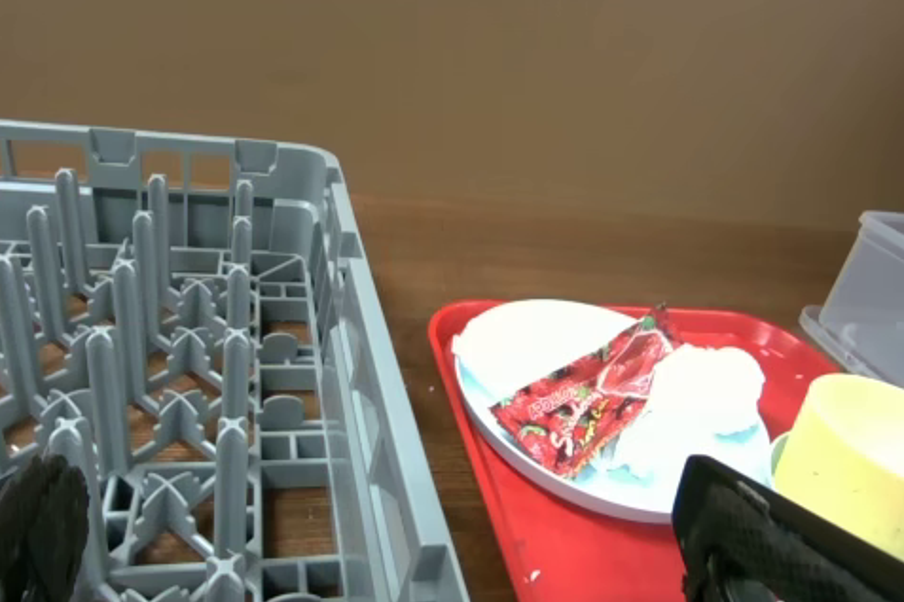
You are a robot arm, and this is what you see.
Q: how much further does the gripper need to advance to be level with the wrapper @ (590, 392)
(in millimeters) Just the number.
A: 210
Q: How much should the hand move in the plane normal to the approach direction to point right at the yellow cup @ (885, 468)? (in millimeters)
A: right 201, down 105
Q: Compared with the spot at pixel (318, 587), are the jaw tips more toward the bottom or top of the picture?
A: top
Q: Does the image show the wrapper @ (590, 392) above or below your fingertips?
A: above
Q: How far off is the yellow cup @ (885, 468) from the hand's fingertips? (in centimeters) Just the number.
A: 25.3
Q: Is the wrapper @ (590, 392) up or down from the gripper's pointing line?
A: down
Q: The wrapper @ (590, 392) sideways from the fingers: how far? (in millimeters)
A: right 118
